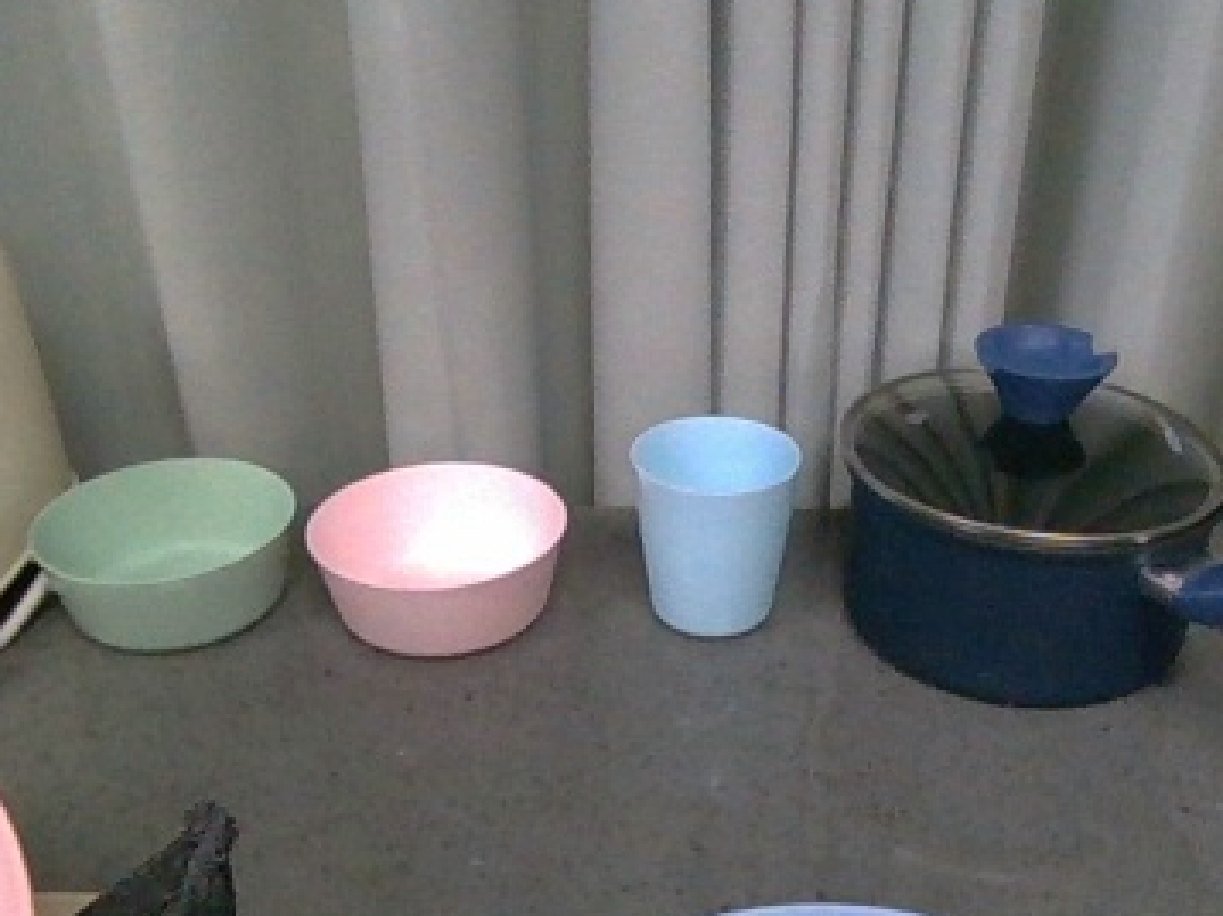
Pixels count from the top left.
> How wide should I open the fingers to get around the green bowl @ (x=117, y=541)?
approx. 113 millimeters
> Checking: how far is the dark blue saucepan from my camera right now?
approx. 547 millimeters
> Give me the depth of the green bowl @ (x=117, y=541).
approx. 648 millimeters
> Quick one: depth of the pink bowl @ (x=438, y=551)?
approx. 657 millimeters
